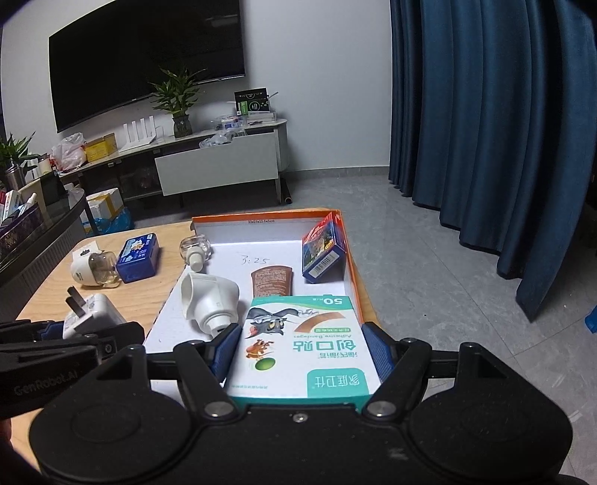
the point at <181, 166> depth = 1197 mm
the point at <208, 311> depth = 248 mm
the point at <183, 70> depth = 1200 mm
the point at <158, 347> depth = 260 mm
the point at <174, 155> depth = 1159 mm
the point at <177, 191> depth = 1263 mm
